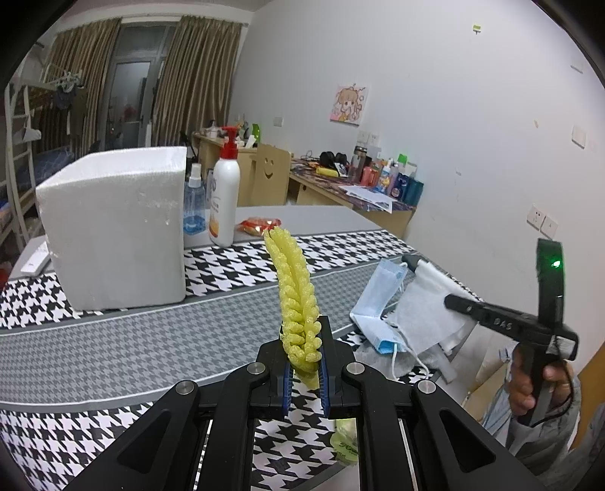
### How far is the blue face mask at x=378, y=298 from where the picture was taken?
A. 9.2 cm B. 16.5 cm C. 5.1 cm D. 29.8 cm
D.

### distance the lotion pump bottle at x=225, y=196 and the white cloth at x=425, y=306
A. 93.1 cm B. 45.3 cm C. 31.6 cm D. 65.0 cm
C.

### Estimate how far the yellow sponge cloth at x=297, y=298 lies from the white foam box at x=114, y=227 in the physical scene.
A. 19.6 cm B. 41.0 cm
A.

### How far off is the white foam box at x=114, y=227 from whoever took this picture?
A. 57.2 cm B. 16.4 cm C. 37.7 cm D. 24.8 cm
B.

### I need the actual distance from the point at x=247, y=204 to the blue face mask at x=378, y=298, not the on-screen one.
A. 137.3 cm B. 531.7 cm C. 215.6 cm D. 338.6 cm
A.

### How far does the blue spray bottle at x=195, y=204 lie from the point of view of this shot?
A. 62.6 cm B. 105.4 cm C. 37.2 cm
C.

### Tell me if the white cloth at x=425, y=306 is beyond 30 cm from the camera.
A. Yes B. No
B.

